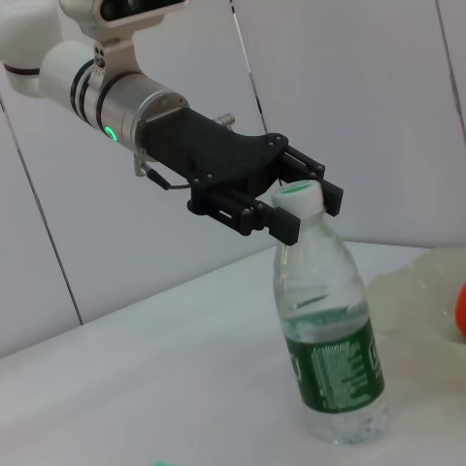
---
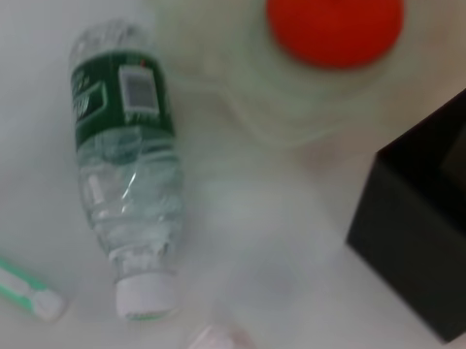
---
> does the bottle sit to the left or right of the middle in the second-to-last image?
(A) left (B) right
(B) right
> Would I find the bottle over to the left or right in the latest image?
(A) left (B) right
(A) left
